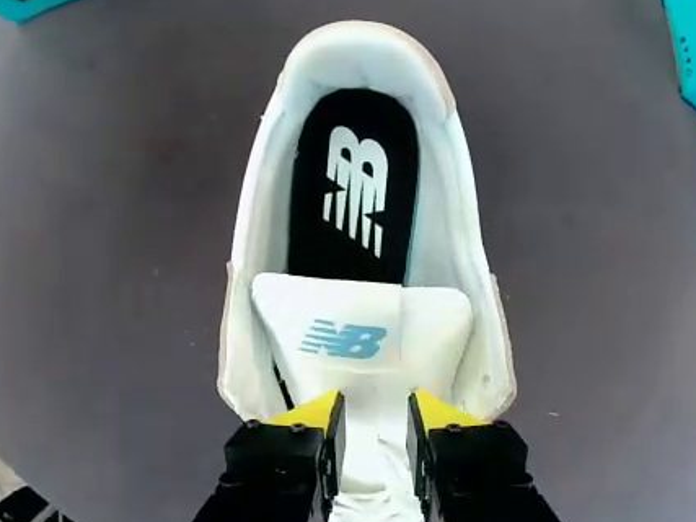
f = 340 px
Operator: Depth reading at point (447, 478)? Round it. Tell me briefly.
Robot: Maybe 0.06 m.
Operator: Determine whether point (641, 235) or the black insole seen at (352, 193) is closer to the camera. Tell me briefly.
Robot: Closer: the black insole seen at (352, 193)
Operator: Give me the range from the camera to point (532, 470). Round it. Tell me briefly.
Robot: 0.21 m, roughly.
